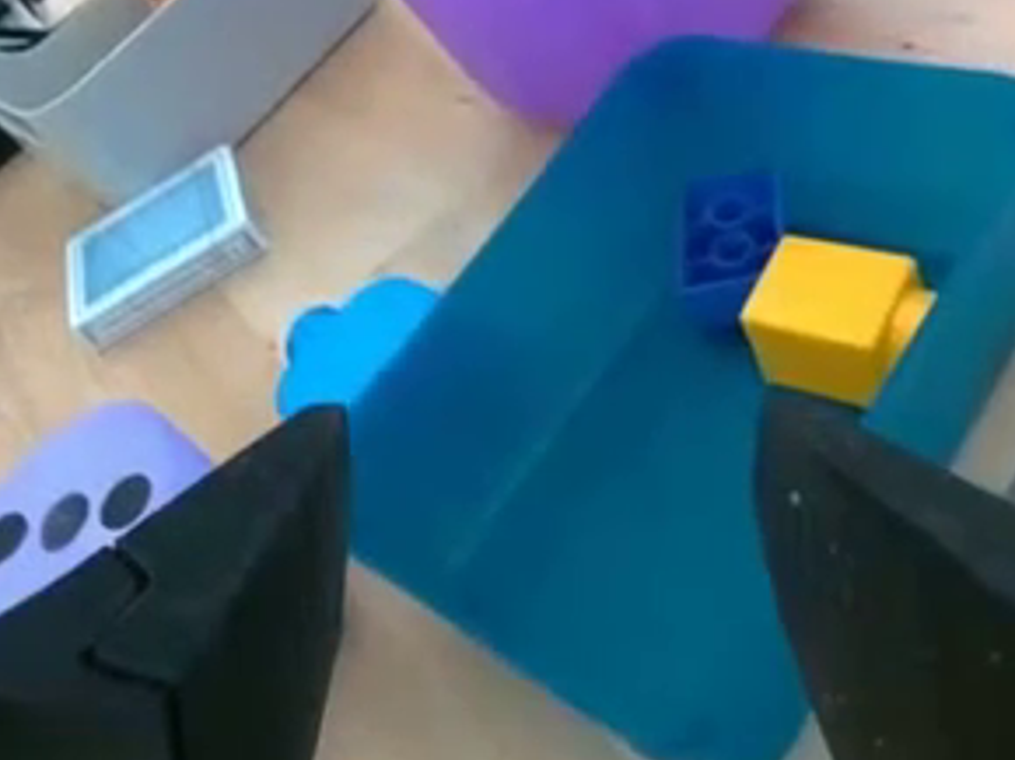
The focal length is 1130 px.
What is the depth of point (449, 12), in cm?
40.0
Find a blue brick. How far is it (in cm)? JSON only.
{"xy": [722, 236], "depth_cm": 34.6}
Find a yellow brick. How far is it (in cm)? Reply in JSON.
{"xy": [838, 309], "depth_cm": 29.9}
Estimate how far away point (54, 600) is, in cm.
6.6
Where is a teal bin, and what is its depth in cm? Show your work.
Location: (540, 530)
Opposite edges: (520, 666), (865, 57)
Apparent size = √((865 − 520)² + (666 − 57)²) = 700 px
Actual size ≈ 19.2 cm
Depth = focal length × actual size / apparent size = 1130 × 19.2 / 700 = 31.0 cm
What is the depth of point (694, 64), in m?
0.351
